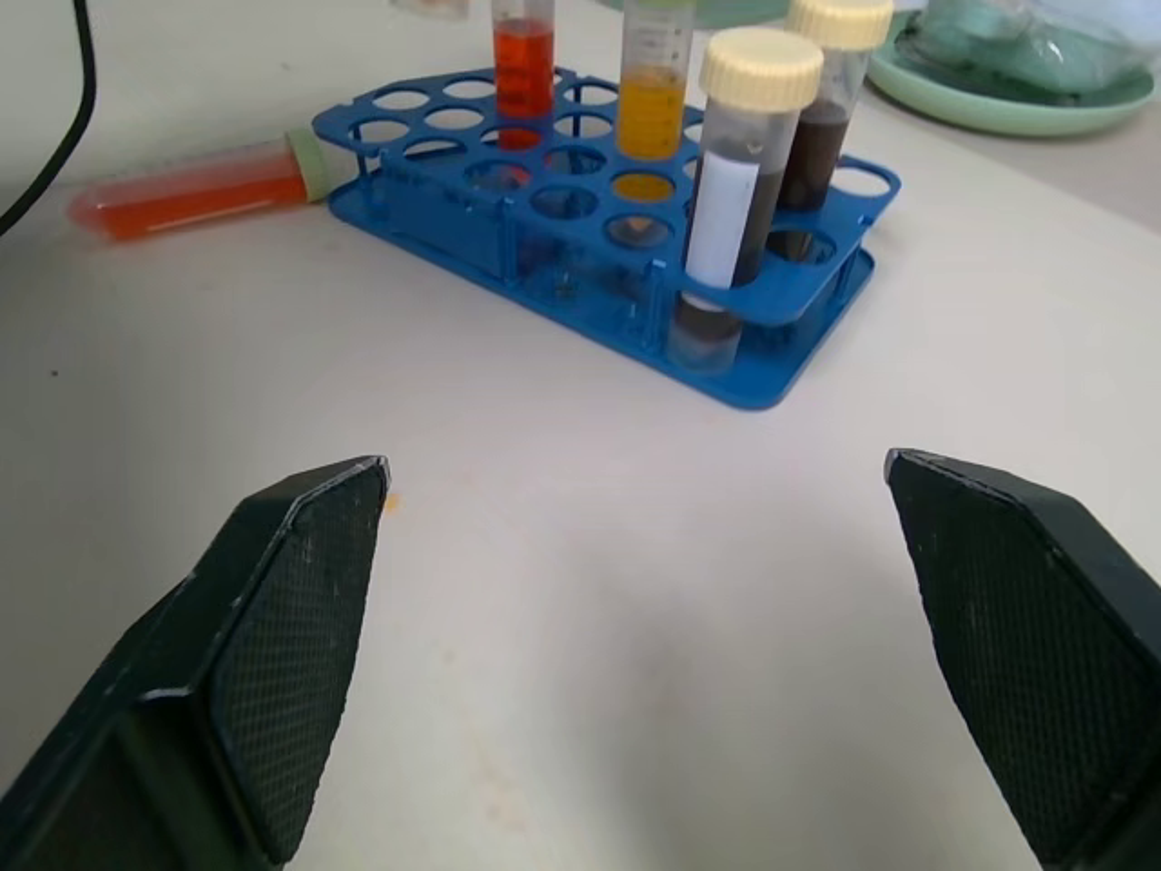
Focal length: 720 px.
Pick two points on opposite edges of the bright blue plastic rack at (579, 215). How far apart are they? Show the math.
Physical size ≈ 24.8 cm
Opposite edges: (316, 133), (851, 300)
Size in pixels = √((851 - 316)² + (300 - 133)²) = 560 px
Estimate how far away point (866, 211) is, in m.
0.281
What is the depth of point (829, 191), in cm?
29.0
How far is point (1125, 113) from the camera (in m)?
0.442
